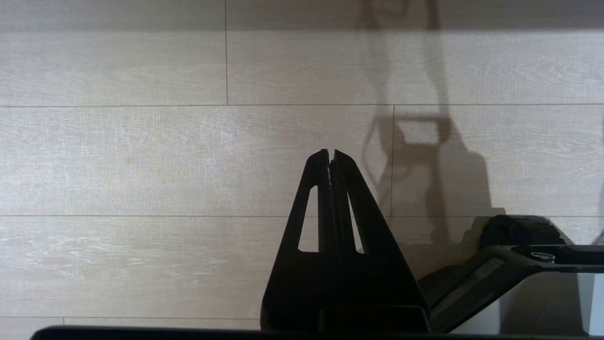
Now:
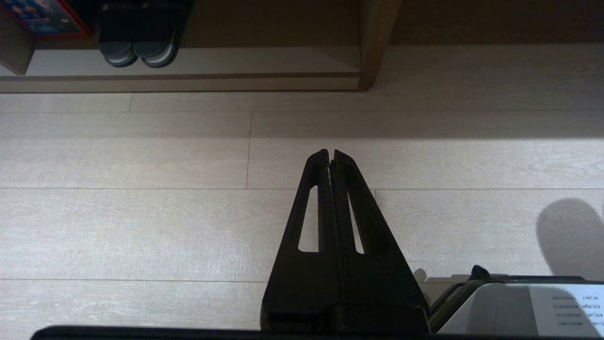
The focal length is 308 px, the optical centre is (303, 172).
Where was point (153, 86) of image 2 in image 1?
out of view
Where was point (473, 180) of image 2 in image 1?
[524, 92]
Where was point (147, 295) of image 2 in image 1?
[128, 231]
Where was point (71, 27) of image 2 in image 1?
out of view
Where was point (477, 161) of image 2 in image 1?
[536, 64]
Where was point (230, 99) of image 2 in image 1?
out of view
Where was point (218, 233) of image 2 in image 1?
[198, 162]
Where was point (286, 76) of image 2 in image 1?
out of view
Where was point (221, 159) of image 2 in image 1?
[190, 63]
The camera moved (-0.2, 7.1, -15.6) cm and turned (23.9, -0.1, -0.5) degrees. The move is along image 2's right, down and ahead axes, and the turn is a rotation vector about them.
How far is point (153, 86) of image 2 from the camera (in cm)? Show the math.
In image 1: out of view, so can't triangulate
Depth by eye ≈ 74.4 cm
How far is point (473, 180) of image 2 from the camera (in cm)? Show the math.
In image 1: (524, 92)
Lens distortion: small
Corrected for the turn = (524, 92) rotated by (-23.9, 0.1, 0.5) degrees = (521, 225)
Disparity in x = 521 − 473 = 48 px
Pixels from centre = 521 − 303 = 218 px
Depth = (focal length × move right − pixels from centre × move ahead) / disparity = (308 × (-0.2) − 218 × (-15.6)) / 48 = (-61.6 − (-3400.8)) / 48 = 3339.2 / 48 = 69.6 cm
